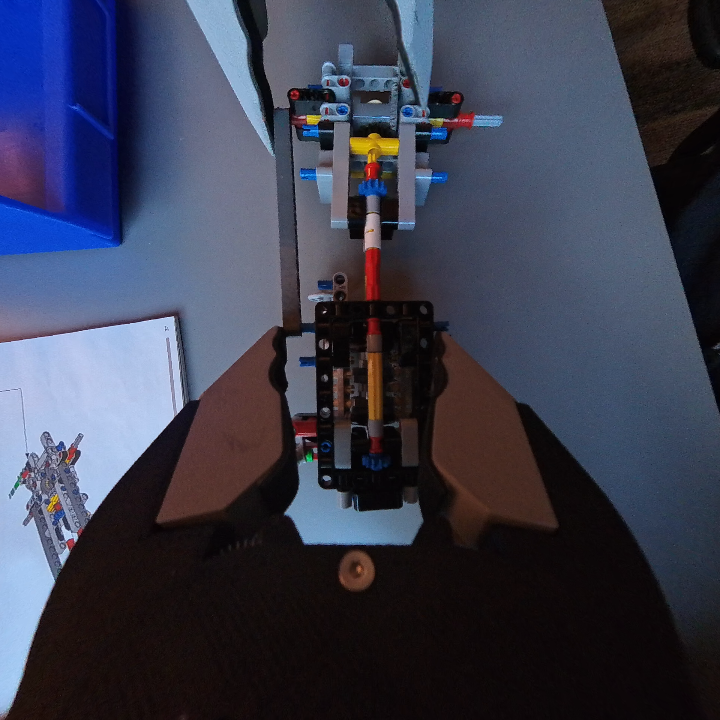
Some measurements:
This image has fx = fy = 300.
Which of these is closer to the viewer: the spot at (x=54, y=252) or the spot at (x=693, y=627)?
the spot at (x=693, y=627)
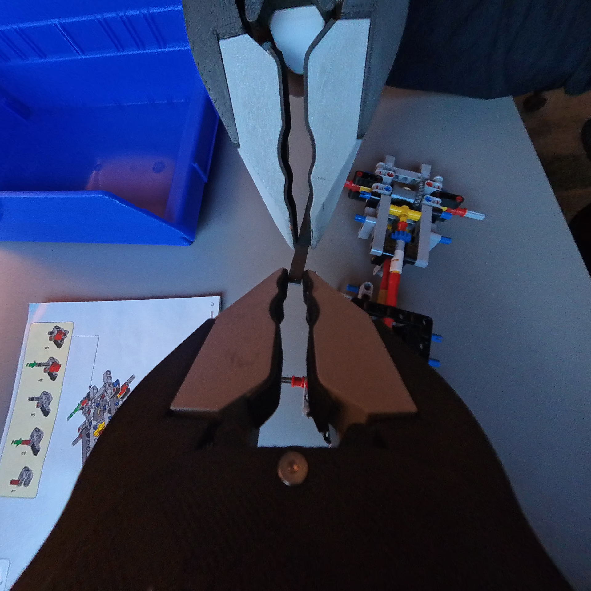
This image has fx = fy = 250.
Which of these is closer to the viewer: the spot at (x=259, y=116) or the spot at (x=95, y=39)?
the spot at (x=259, y=116)
